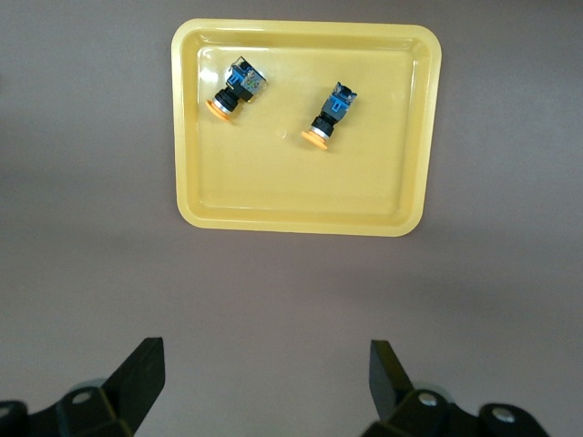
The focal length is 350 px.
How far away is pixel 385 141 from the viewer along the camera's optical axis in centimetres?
48.3

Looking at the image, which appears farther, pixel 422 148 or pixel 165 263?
pixel 165 263

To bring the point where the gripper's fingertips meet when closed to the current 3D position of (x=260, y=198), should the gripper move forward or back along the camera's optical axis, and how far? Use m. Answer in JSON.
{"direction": "forward", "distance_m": 0.344}

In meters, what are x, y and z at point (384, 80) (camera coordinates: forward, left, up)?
(0.465, -0.121, 0.185)

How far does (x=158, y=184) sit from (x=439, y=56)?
16.31 inches

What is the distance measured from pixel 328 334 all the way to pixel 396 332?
0.349ft

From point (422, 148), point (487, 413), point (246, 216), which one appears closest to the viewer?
point (487, 413)

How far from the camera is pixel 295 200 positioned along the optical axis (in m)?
0.507

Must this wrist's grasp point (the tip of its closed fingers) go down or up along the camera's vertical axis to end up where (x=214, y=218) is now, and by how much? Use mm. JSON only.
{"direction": "up", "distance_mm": 61}

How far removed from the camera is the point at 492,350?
1.799ft

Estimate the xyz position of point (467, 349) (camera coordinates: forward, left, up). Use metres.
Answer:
(0.549, -0.273, -0.203)

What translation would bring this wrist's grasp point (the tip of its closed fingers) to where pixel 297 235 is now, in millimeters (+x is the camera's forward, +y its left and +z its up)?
(354, -16, 37)

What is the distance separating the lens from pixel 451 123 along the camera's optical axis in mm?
474

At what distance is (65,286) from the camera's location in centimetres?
55.2

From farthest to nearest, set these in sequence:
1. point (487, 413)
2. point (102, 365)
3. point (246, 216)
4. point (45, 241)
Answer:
1. point (102, 365)
2. point (45, 241)
3. point (246, 216)
4. point (487, 413)

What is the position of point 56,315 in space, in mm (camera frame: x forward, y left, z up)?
(564, 385, -155)

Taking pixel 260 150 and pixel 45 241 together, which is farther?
pixel 45 241

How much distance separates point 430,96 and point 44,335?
69.3cm

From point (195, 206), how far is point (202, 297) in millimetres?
147

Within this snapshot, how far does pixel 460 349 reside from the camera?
0.550 metres

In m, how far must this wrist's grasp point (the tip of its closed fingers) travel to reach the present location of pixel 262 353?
0.432

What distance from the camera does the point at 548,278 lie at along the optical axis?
518mm

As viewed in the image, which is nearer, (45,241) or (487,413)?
(487,413)

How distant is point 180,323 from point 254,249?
17.4cm

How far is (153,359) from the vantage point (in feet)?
0.458

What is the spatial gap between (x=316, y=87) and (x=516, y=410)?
43.9 cm

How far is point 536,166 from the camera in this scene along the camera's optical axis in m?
0.482
